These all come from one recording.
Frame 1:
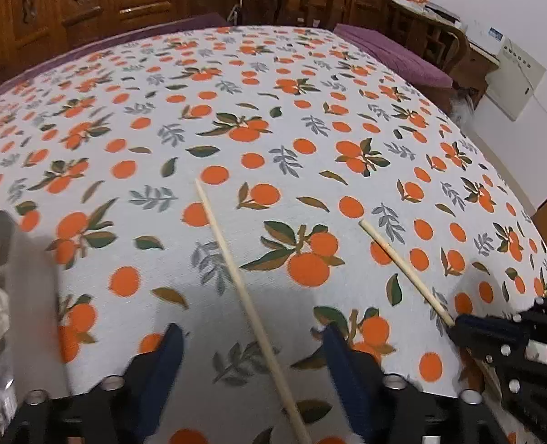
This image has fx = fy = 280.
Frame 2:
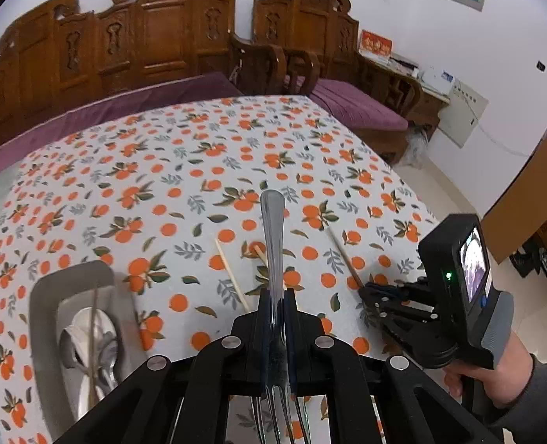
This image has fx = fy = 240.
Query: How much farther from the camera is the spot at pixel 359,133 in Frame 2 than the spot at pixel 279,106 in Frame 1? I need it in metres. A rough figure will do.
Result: 0.65
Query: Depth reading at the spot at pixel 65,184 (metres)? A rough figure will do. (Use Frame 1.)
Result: 0.19
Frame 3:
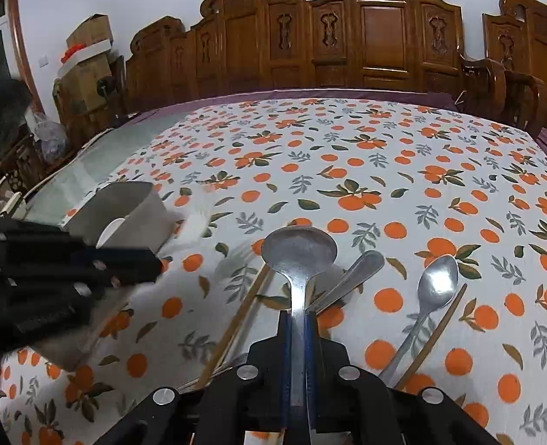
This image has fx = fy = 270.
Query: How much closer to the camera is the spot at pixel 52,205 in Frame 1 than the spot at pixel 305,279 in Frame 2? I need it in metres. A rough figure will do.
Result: 0.10
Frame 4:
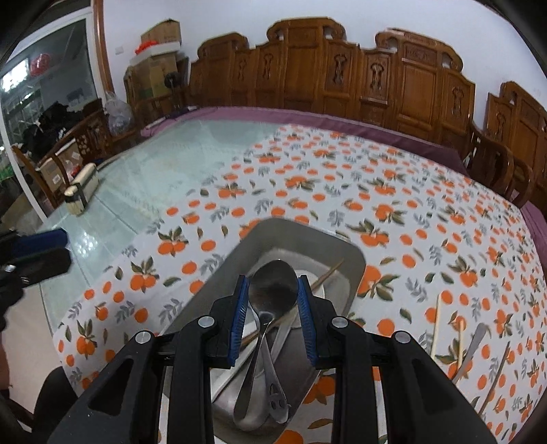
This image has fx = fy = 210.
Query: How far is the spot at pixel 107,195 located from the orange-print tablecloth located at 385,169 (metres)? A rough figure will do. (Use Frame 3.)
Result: 0.35
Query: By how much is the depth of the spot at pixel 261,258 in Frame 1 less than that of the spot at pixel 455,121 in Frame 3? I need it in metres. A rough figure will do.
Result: 0.23
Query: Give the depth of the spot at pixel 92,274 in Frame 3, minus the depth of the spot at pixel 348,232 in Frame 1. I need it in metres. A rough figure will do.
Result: -0.09
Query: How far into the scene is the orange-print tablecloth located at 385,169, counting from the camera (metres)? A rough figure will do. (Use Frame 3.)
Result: 0.30
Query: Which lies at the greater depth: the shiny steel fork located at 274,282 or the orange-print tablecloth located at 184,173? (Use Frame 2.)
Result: orange-print tablecloth
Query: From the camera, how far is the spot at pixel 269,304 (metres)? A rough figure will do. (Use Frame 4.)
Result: 0.11
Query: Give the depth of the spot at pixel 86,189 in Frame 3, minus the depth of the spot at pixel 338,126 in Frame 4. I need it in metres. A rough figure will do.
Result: -0.42
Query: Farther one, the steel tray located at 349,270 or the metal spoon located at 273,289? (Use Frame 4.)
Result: steel tray
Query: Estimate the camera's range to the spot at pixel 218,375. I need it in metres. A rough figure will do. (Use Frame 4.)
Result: 0.16
